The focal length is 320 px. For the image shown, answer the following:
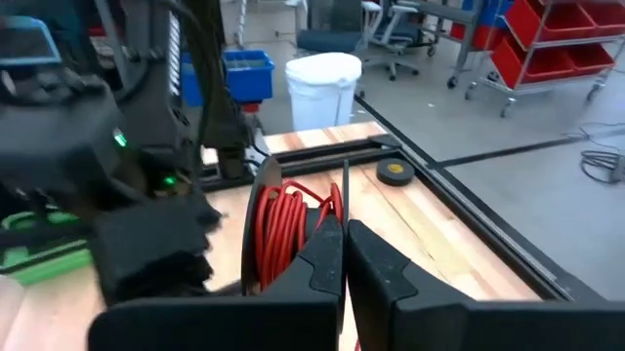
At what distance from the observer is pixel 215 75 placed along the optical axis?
470 millimetres

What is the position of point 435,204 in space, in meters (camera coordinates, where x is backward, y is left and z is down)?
(-0.596, -0.229, 0.052)

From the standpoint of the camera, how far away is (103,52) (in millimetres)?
2375

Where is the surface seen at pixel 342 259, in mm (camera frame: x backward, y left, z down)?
(-80, -7, 21)

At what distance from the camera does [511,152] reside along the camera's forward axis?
7.436 ft

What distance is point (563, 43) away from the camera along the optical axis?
8.390 feet

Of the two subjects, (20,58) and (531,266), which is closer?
(531,266)

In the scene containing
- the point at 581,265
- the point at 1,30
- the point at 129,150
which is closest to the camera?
the point at 129,150

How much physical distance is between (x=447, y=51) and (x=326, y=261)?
16.414 feet

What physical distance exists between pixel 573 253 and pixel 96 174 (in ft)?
6.446

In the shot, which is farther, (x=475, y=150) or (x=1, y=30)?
(x=475, y=150)

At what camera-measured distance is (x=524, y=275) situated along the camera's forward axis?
45.6 cm

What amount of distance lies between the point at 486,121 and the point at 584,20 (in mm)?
1123

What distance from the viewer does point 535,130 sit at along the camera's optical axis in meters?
2.569

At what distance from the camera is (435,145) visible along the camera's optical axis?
2321 millimetres

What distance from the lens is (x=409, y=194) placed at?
2.031ft

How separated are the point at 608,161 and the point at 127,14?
114.60 inches

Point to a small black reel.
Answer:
(280, 226)
